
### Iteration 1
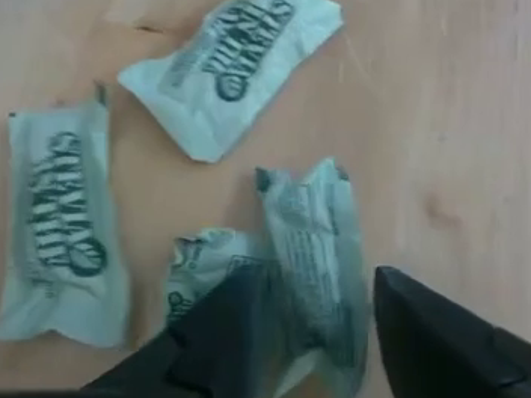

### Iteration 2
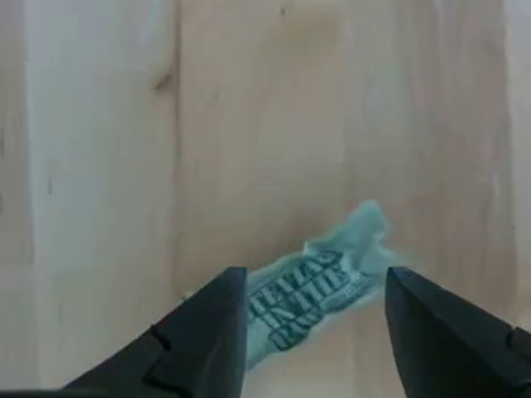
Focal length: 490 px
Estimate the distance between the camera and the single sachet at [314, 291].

121 millimetres

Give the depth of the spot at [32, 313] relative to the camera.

141 millimetres

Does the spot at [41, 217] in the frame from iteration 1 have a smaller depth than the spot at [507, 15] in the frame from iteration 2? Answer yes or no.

yes

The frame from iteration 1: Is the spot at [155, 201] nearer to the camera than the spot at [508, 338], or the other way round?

the spot at [508, 338]

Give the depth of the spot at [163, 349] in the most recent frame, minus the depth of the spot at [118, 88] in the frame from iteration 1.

-59 millimetres

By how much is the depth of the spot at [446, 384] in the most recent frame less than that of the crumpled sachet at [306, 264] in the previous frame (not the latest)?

27 millimetres

